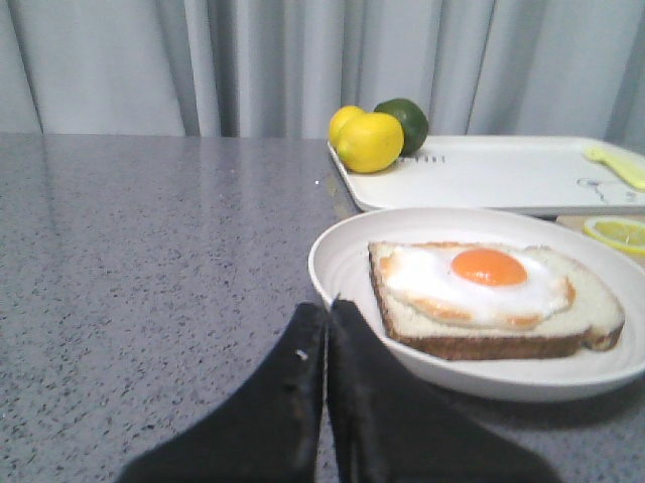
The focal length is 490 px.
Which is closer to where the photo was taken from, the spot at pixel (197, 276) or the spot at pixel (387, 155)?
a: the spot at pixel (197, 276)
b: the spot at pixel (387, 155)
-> a
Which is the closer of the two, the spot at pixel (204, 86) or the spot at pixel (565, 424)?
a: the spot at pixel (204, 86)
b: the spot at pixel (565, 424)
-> b
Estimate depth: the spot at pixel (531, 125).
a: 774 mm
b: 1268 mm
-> a
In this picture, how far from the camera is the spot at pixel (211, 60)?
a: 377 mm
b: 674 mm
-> b
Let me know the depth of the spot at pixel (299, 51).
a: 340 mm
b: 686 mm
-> b
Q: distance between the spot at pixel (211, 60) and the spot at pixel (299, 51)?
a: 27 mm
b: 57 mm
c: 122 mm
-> c
